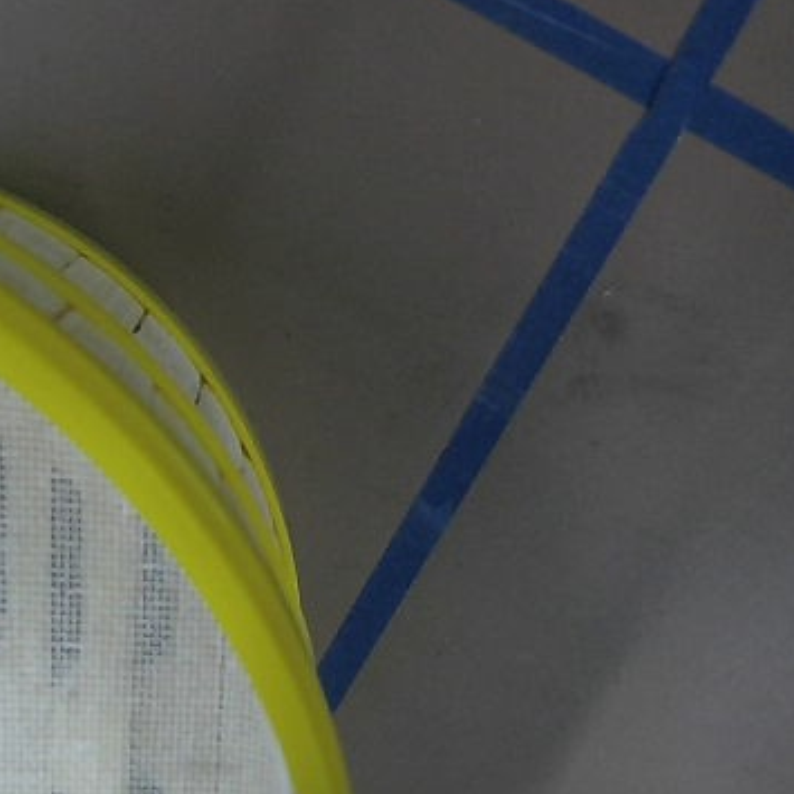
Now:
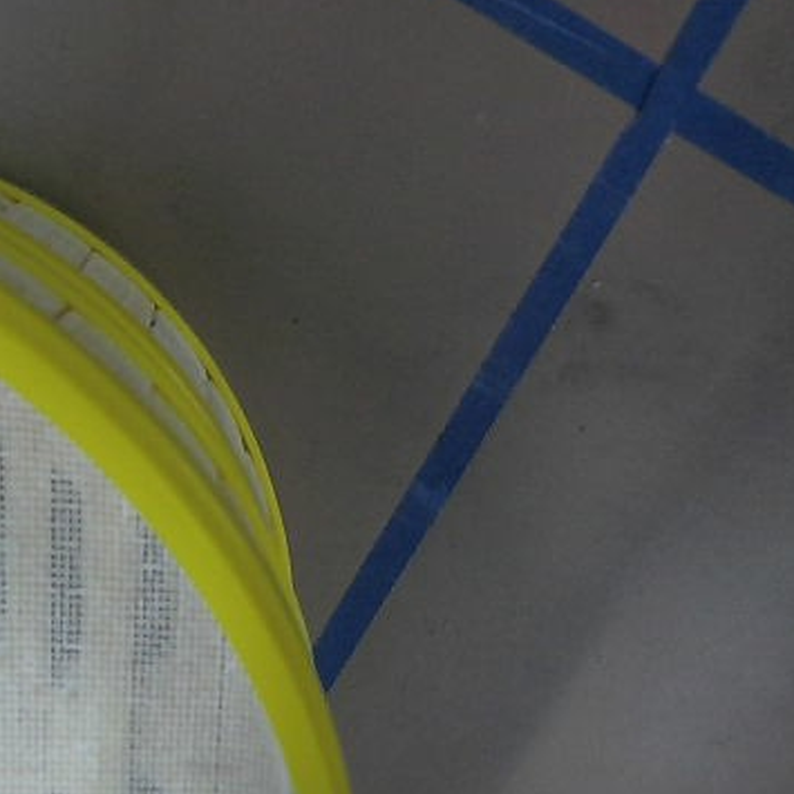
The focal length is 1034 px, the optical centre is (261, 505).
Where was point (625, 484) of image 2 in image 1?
[642, 500]
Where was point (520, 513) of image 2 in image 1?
[530, 531]
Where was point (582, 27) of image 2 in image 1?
[585, 22]
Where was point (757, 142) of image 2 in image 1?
[778, 138]
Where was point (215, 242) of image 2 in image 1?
[204, 256]
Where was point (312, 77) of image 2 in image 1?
[299, 83]
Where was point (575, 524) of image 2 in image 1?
[590, 543]
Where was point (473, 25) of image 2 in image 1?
[467, 24]
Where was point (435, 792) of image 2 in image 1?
out of view
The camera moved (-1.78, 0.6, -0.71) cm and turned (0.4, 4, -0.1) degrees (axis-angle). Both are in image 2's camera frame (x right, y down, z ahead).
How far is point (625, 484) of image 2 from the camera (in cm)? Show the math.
Same point in image 1: (642, 500)
Lens distortion: small
Without the rotation = (642, 500) rotated by (-0.4, -4, 0.1) degrees = (562, 508)
Disparity in x = 562 - 625 = -63 px
Pixels from centre = 562 - 261 = 301 px
Depth = (focal length * move right - pixels from centre * move ahead) / disparity = (1034 * (-1.78) - 301 * (-0.71)) / (-63) = (-1840.52 - (-213.71)) / (-63) = -1626.81 / (-63) = 25.8 cm
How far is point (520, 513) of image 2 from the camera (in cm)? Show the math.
Same point in image 1: (530, 531)
Lens distortion: small
Without the rotation = (530, 531) rotated by (-0.4, -4, 0.1) degrees = (454, 538)
Disparity in x = 454 - 520 = -66 px
Pixels from centre = 454 - 261 = 193 px
Depth = (focal length * move right - pixels from centre * move ahead) / disparity = (1034 * (-1.78) - 193 * (-0.71)) / (-66) = (-1840.52 - (-137.03)) / (-66) = -1703.49 / (-66) = 25.8 cm
